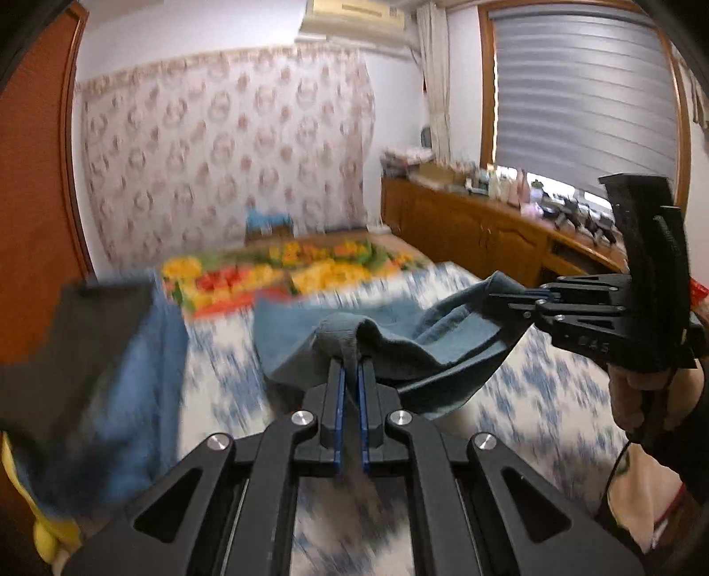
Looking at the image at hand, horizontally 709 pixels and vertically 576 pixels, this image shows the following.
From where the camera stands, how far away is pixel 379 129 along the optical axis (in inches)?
77.29

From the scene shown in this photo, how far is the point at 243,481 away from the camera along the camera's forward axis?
2.46 inches

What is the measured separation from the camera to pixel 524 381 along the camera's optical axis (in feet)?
0.922

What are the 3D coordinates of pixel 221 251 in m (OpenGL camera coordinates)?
(-0.680, 0.228, -1.286)

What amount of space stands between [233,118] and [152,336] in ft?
6.180

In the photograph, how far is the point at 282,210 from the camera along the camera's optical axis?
1.963 metres

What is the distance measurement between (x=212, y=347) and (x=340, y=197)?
1.950m

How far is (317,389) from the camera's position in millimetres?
97

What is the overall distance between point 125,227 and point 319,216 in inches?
61.04

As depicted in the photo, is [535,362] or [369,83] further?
[369,83]

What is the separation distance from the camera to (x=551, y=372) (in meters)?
0.288

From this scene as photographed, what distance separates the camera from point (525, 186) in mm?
1298

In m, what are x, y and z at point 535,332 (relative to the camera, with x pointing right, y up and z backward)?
(0.293, -0.060, -0.361)

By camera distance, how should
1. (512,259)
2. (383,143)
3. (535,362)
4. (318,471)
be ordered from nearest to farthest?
(318,471) → (535,362) → (512,259) → (383,143)

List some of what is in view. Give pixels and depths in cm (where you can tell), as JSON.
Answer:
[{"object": "bright floral blanket", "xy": [275, 270], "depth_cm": 113.1}, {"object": "blue-grey pants", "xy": [399, 341]}, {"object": "wooden cabinet", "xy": [465, 231], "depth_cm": 154.3}]

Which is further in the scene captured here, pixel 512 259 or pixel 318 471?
pixel 512 259

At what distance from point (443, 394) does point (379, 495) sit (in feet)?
0.357

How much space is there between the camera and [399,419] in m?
0.077
